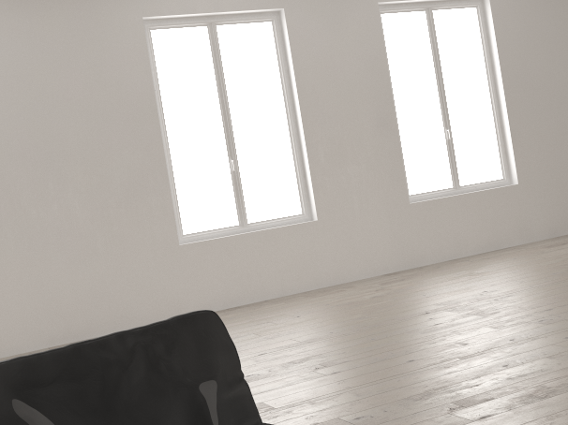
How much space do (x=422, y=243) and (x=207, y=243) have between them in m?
2.93

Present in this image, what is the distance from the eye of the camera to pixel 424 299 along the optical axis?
26.5 ft

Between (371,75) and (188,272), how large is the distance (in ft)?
11.4

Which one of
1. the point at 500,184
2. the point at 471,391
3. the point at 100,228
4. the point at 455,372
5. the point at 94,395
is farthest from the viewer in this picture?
the point at 500,184

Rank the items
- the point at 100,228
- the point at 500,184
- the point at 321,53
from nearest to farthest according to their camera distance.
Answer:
the point at 100,228, the point at 321,53, the point at 500,184

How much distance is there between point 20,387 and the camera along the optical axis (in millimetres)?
2047

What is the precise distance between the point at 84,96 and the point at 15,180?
1.18m

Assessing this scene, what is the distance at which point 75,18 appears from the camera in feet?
29.6

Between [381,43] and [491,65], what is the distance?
1867 millimetres

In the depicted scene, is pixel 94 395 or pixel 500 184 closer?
pixel 94 395

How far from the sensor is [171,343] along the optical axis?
91.9 inches

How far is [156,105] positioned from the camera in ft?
30.7

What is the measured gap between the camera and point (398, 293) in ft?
28.5

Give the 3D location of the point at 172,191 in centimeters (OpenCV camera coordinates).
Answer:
(-128, -24, 954)

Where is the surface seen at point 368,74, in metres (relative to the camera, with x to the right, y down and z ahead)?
(1.08, -1.76, 10.53)

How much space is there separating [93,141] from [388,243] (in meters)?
3.91

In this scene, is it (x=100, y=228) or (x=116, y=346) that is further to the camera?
(x=100, y=228)

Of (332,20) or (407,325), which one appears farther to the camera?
(332,20)

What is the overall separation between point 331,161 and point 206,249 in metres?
1.95

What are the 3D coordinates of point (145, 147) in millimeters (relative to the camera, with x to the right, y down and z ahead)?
(-1558, -735, 9303)

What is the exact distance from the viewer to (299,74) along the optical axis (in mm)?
10124

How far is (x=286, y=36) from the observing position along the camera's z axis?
10130 millimetres

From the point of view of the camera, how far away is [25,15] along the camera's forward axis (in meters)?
8.81
